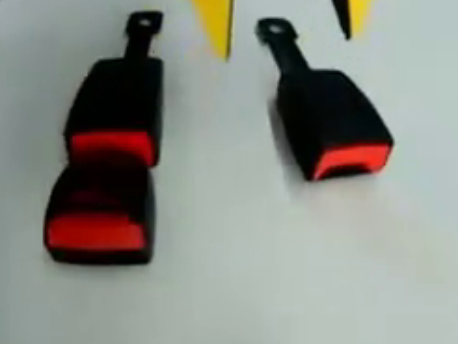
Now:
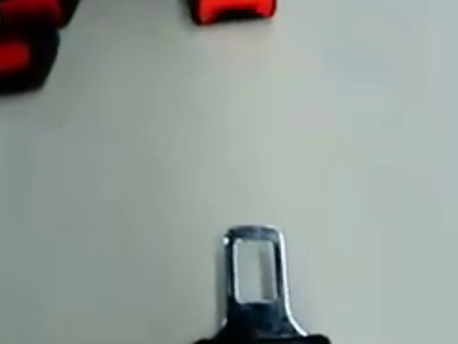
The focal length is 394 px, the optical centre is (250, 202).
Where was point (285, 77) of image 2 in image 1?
[395, 242]
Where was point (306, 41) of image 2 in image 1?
[405, 195]
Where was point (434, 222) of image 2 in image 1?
out of view
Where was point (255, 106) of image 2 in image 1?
[376, 281]
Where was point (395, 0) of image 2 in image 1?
out of view
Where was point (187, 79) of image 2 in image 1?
[308, 249]
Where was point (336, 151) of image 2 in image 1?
[443, 320]
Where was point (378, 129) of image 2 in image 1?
out of view
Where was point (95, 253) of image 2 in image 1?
out of view
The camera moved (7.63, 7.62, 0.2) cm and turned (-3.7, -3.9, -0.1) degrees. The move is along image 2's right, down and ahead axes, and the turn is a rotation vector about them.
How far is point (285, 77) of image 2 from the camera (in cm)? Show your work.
In image 1: (395, 242)
Lens distortion: too large to triangulate
Estimated depth ≈ 20.2 cm
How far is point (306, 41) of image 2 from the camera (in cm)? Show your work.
In image 1: (405, 195)
Lens distortion: too large to triangulate
Estimated depth ≈ 21.6 cm
